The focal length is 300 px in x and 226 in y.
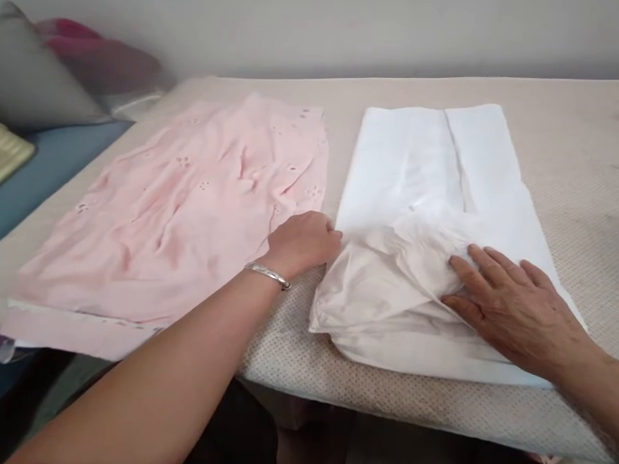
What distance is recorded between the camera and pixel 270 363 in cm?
36.7

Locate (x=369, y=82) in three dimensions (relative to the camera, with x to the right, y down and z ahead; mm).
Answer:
(137, -453, 615)

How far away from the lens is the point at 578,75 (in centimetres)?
55.9

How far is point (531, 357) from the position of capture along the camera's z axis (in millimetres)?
284

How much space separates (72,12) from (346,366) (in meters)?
1.211

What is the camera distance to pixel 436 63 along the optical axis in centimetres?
61.7

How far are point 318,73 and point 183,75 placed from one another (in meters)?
0.357

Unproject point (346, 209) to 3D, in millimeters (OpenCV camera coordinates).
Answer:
(57, -48, 451)

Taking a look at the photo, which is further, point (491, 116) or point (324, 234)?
point (491, 116)

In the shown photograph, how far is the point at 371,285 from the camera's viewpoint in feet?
1.200

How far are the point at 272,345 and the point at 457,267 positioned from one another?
0.253 metres

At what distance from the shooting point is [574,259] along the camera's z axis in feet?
1.214

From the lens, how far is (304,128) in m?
0.556

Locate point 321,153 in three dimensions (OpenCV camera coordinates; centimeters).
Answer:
(2.3, -19.4, 52.9)

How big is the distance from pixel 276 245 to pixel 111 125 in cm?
66.7

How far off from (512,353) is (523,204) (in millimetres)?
253

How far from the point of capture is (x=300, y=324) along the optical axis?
1.255 ft

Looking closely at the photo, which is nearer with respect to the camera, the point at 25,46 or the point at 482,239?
the point at 482,239

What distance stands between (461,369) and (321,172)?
1.307ft

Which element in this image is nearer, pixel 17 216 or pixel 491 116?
pixel 491 116

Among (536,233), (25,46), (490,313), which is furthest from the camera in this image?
(25,46)

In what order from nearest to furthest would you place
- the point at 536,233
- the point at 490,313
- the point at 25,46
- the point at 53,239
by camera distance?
1. the point at 490,313
2. the point at 536,233
3. the point at 53,239
4. the point at 25,46

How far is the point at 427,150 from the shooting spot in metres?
0.491
